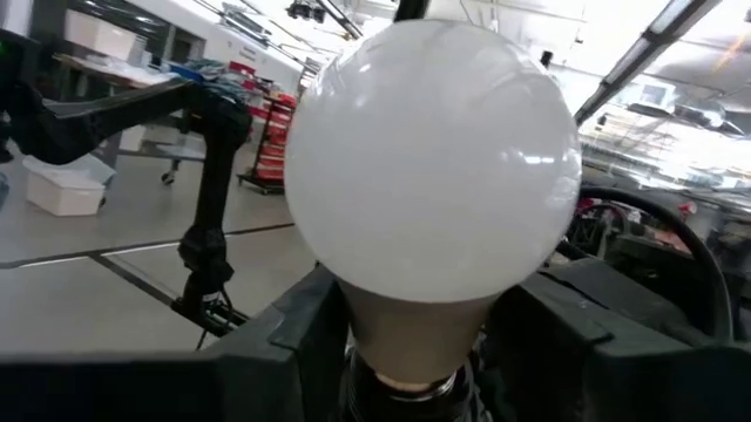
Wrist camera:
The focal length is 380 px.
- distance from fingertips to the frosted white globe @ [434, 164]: 2.1 inches
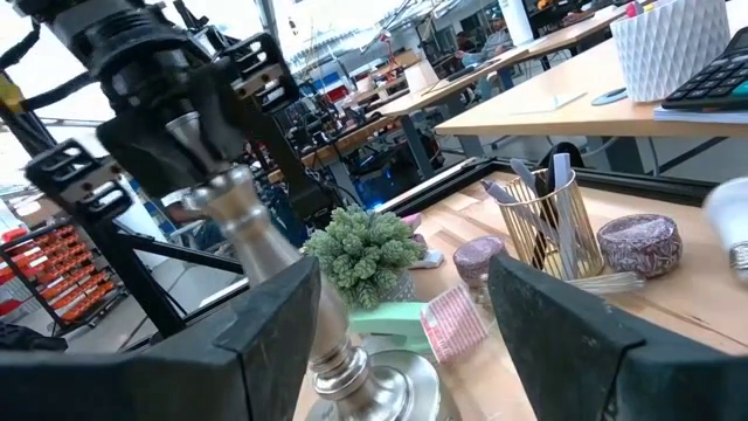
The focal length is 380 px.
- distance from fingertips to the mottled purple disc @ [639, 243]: 12.0 inches
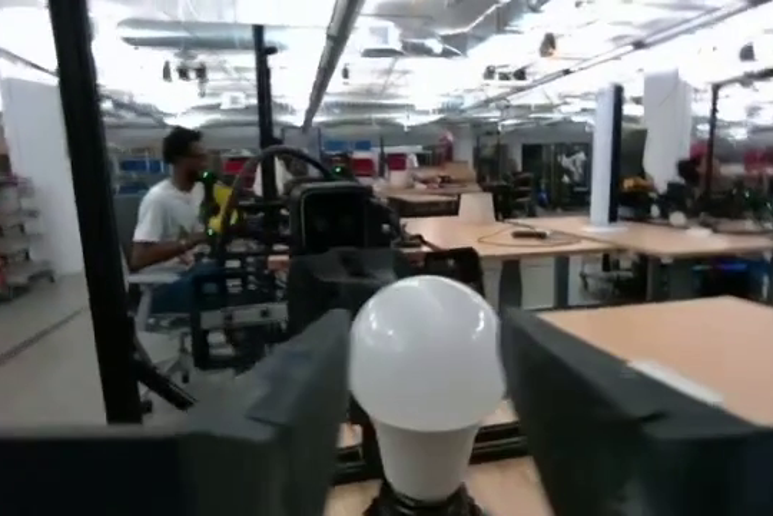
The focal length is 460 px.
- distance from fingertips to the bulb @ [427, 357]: 1.7 inches
